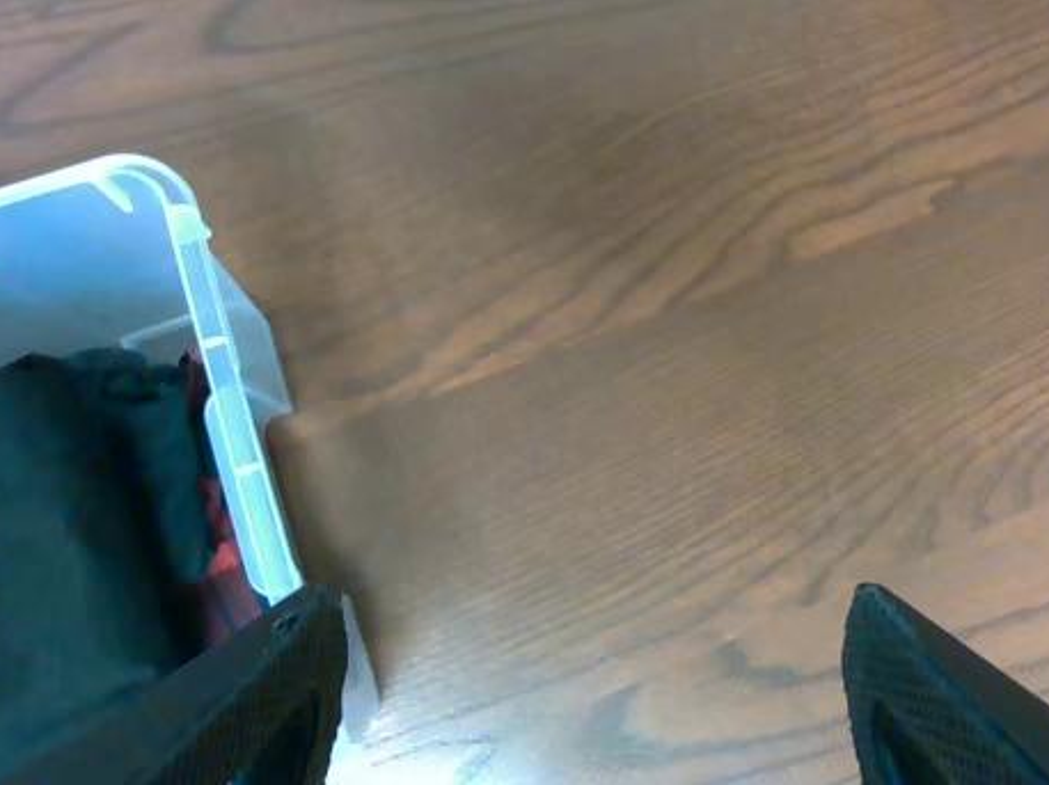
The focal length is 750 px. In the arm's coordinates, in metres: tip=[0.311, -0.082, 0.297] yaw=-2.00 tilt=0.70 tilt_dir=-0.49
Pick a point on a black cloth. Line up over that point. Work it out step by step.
Black cloth: pixel (33, 461)
Where the gripper would land: (565, 591)
Gap right in the picture ≈ -0.202 m
Gap up in the picture ≈ 0.047 m
Picture right, in the arm's axes = (cos(yaw), sin(yaw)) = (cos(-2.00), sin(-2.00)) = (-0.416, -0.909)
Picture up, in the arm's axes = (-sin(yaw), cos(yaw)) = (0.909, -0.416)
Move = gap right × picture right + gap up × picture up = -0.202 × (-0.416, -0.909) + 0.047 × (0.909, -0.416) = (0.127, 0.164) m
New position = tip + move = (0.311, -0.082) + (0.127, 0.164) = (0.438, 0.082) m
Distance to move = √(0.127² + 0.164²) = 0.207 m
Already lined up (within 0.02 m)? 0.207 ≥ 0.02, so no
